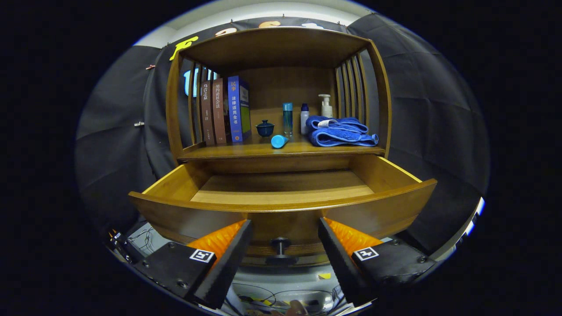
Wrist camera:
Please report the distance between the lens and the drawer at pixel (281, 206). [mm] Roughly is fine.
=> approx. 137 mm
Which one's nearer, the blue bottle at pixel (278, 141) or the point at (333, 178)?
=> the blue bottle at pixel (278, 141)
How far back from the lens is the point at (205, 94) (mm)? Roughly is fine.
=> approx. 374 mm
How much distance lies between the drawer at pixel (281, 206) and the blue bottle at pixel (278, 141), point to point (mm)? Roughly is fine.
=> approx. 223 mm
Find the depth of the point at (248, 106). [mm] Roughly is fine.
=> approx. 550 mm
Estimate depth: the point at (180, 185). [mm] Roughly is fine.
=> approx. 273 mm
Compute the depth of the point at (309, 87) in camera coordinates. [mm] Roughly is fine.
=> approx. 545 mm
